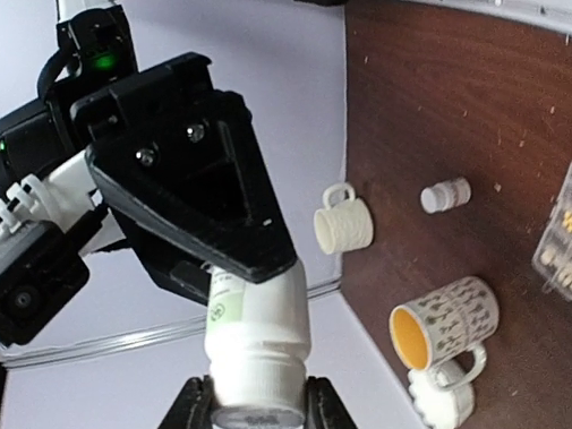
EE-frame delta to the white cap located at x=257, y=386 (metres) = left: 0.00, up: 0.01, back: 0.01
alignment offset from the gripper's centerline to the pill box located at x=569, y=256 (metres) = right: 0.30, down: 0.08
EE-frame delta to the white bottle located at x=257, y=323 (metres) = left: 0.00, up: 0.02, forward: 0.01
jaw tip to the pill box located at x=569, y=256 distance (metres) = 0.35
